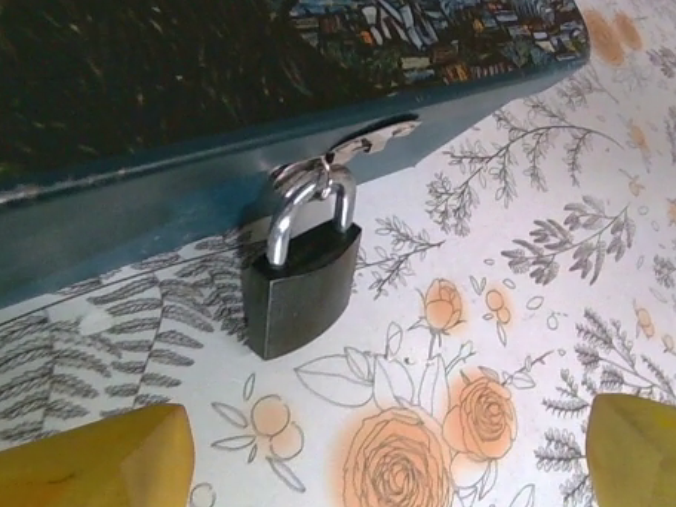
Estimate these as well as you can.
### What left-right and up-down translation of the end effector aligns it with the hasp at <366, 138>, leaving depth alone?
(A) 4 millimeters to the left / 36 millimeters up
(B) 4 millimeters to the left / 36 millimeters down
A

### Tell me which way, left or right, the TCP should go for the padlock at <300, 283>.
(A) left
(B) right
A

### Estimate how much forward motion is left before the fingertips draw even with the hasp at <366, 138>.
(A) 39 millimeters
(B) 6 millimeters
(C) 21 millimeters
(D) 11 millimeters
A

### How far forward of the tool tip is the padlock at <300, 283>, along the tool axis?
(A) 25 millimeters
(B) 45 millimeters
B

